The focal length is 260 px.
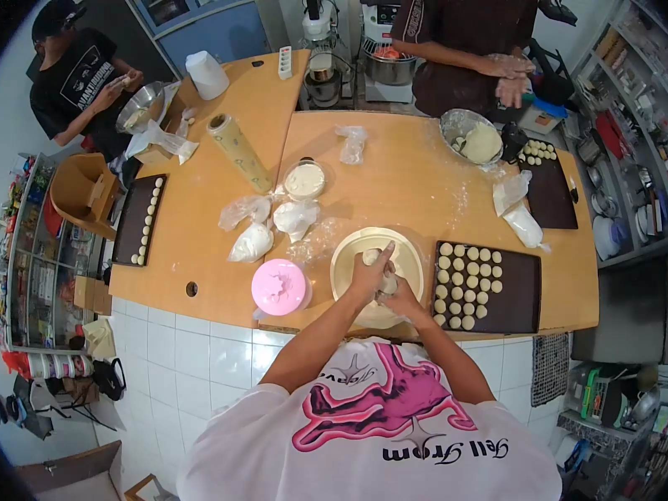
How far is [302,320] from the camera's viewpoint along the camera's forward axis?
0.64 metres

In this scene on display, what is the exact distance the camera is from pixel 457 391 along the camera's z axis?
0.36m

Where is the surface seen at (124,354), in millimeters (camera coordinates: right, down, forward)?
(-1583, 773, 1322)

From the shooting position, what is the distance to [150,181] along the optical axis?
0.81 m

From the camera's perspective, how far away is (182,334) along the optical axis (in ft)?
4.55

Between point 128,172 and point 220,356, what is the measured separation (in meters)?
1.14

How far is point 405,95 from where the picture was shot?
1442 millimetres

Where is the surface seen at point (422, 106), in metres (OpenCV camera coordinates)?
(0.297, -0.492, 0.736)

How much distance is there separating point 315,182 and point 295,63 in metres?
0.65

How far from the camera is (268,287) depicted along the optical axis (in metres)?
0.51

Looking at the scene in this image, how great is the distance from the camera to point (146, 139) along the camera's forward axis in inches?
27.36

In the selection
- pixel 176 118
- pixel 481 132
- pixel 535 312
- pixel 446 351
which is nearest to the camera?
pixel 446 351

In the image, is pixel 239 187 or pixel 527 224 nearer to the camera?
pixel 527 224

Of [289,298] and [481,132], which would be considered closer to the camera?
[289,298]

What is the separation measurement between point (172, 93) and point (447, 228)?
1174mm

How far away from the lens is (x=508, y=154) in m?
0.67

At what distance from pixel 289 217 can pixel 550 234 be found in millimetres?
802

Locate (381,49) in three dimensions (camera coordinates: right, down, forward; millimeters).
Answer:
(267, -1191, 1159)

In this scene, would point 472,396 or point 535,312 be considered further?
point 535,312

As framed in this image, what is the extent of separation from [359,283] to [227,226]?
0.46 metres

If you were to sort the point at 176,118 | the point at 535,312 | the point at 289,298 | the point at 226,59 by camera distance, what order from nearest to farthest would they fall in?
the point at 289,298, the point at 535,312, the point at 176,118, the point at 226,59

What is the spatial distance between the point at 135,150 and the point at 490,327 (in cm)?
133.9

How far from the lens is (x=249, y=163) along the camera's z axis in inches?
23.46
